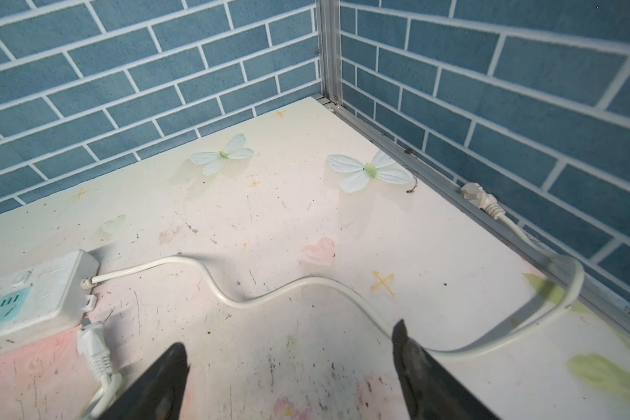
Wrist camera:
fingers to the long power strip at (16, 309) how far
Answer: About 307 millimeters from the long power strip at (16, 309).
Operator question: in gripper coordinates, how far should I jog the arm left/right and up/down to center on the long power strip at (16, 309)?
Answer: To line the gripper up with the long power strip at (16, 309) in its own frame, it should move 268 millimeters to the left and 100 millimeters down.
